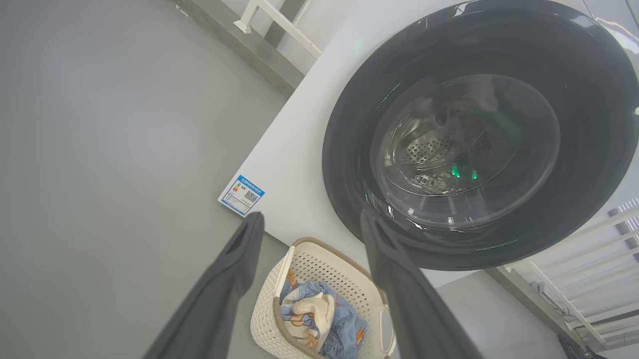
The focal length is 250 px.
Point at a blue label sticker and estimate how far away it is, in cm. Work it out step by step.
Pixel: (245, 193)
Edges: (230, 187), (254, 204)
Apparent size = sqrt((254 - 230)^2 + (204 - 187)^2) = 29 px
Real size: about 6.4 cm
Distance from the camera = focal length * real size / apparent size = 250 * 6.4 / 29 = 55.2 cm
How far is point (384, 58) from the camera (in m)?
0.334
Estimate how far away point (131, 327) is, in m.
0.381
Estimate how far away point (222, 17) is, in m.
1.124
